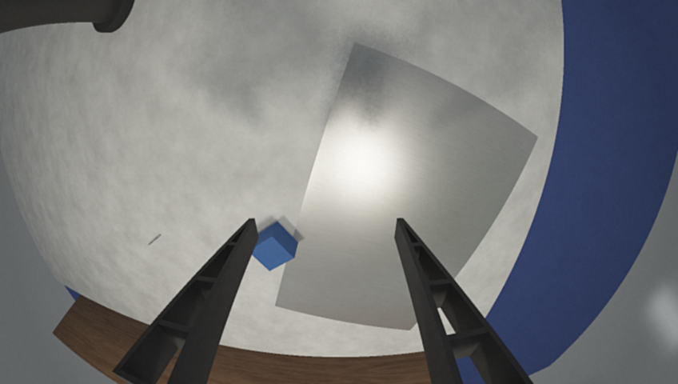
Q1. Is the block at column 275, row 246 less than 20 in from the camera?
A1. yes

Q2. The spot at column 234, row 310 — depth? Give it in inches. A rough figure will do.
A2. It's roughly 16 in from the lens.

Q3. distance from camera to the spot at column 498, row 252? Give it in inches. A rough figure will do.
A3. 13 in from the camera.

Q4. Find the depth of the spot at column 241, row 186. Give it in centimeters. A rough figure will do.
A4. The depth is 29 cm.

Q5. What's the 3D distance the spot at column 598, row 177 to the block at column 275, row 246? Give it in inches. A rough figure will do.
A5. That's roughly 82 in.

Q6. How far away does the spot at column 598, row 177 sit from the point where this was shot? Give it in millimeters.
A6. Approximately 1039 mm.

